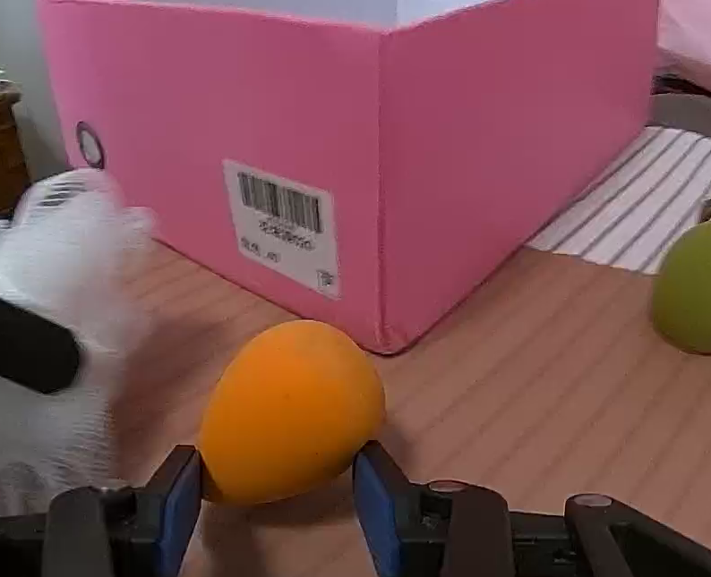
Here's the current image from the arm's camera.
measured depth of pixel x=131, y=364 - 22.4 centimetres
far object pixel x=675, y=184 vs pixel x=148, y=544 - pixel x=675, y=184
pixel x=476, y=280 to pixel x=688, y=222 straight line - 13.0 centimetres
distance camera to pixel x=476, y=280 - 25.2 centimetres
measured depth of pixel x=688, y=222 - 29.8 centimetres
